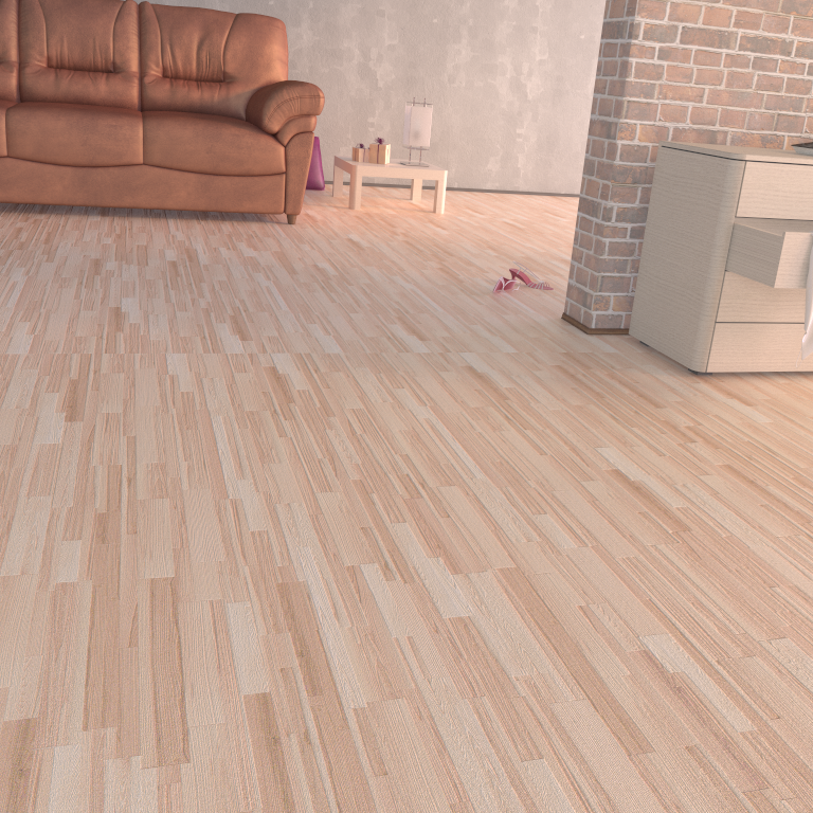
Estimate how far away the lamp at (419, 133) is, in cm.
538.2
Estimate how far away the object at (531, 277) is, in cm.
363.0
